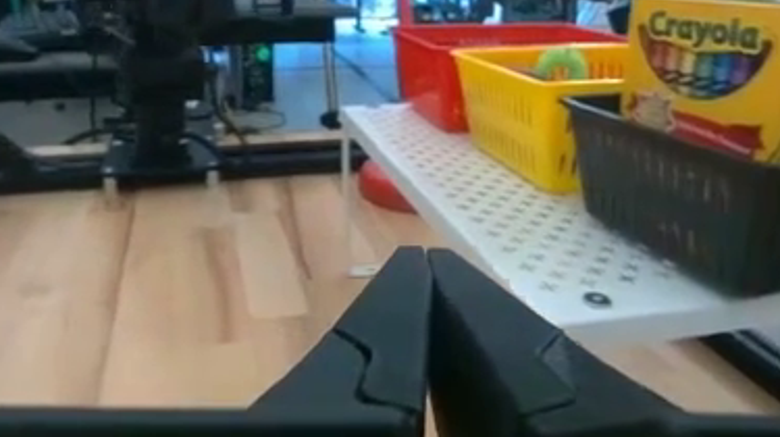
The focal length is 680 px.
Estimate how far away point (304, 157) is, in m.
0.803
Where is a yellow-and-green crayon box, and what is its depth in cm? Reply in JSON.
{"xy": [739, 69], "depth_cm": 21.8}
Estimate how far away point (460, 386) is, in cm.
7.8
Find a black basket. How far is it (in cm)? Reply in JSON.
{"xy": [766, 227], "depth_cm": 21.2}
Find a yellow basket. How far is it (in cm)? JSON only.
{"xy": [516, 115], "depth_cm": 34.0}
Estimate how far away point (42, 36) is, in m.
1.217
